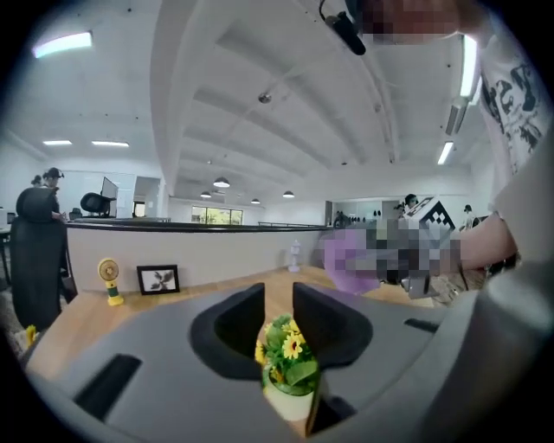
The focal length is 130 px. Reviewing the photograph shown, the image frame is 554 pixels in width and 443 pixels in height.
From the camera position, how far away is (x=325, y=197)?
5725mm

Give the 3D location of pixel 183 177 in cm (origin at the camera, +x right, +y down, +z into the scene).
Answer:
(-419.8, -187.8, 489.9)

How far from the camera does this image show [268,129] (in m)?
3.17

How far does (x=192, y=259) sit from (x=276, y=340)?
0.48m

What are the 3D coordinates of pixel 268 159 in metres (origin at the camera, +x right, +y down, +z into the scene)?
(-0.342, -2.308, 4.701)

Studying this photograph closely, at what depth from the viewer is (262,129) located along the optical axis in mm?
3173

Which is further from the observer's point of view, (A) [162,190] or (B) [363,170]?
(B) [363,170]

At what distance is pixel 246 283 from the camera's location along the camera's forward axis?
0.57 m

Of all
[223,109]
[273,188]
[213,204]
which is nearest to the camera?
[223,109]

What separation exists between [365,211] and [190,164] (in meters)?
7.70

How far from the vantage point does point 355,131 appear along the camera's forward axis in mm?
2909

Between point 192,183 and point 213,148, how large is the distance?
2307mm

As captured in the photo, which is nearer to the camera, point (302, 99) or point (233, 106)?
point (302, 99)

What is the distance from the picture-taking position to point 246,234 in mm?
648

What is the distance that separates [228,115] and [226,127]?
473 mm

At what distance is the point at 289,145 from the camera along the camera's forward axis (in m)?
3.98

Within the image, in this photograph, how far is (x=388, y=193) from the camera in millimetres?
4083
